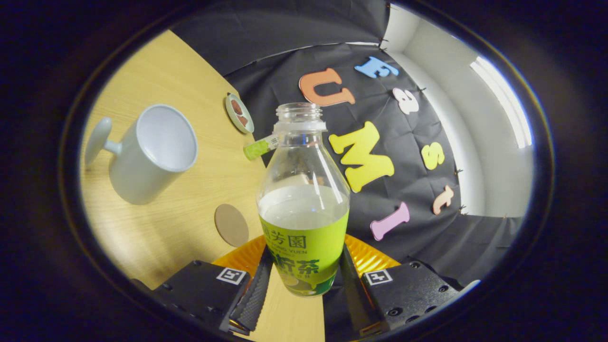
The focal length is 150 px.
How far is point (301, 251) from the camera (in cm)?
8.7
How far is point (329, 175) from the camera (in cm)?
9.3
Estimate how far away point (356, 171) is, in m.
0.76
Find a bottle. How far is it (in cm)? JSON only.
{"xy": [304, 199], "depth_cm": 8.5}
